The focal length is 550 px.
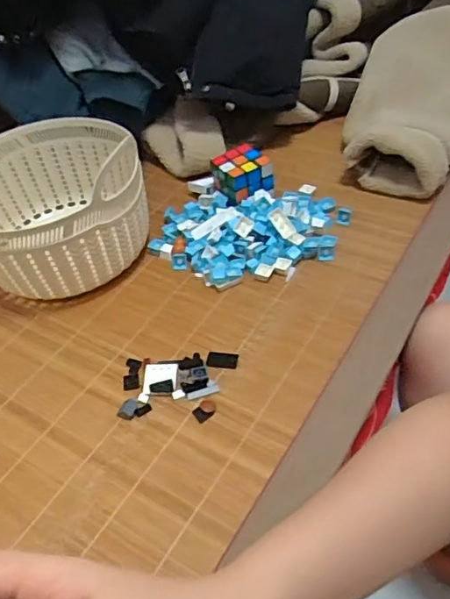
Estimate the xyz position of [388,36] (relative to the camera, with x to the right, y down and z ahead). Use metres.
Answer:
(0.262, -0.421, 0.880)

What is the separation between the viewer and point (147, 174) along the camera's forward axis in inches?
32.93

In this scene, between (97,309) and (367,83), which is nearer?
(97,309)

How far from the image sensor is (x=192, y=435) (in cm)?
51.1

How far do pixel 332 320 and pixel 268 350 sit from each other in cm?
8.0

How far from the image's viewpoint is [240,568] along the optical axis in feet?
0.860

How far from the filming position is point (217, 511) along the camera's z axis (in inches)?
18.10

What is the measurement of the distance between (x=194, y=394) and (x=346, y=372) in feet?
0.497

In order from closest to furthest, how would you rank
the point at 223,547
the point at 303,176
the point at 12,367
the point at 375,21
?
the point at 223,547 → the point at 12,367 → the point at 303,176 → the point at 375,21

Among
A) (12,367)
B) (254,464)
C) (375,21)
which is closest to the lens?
(254,464)

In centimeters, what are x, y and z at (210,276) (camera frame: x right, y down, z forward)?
(-1.7, -2.7, 65.0)

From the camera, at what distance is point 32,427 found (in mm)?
537

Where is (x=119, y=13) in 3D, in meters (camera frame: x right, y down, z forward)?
(-0.137, -0.374, 0.728)

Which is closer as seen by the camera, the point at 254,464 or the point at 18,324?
the point at 254,464

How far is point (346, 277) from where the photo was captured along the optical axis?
2.087ft

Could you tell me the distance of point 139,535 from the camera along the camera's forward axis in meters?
0.452

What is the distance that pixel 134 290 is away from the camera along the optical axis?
659 mm

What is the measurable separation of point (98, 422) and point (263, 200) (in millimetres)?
351

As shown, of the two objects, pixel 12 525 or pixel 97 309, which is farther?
pixel 97 309

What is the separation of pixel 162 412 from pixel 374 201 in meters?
0.401

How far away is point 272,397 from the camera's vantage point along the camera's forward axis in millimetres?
529

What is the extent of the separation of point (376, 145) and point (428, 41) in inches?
11.18

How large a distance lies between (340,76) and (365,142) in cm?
23.1
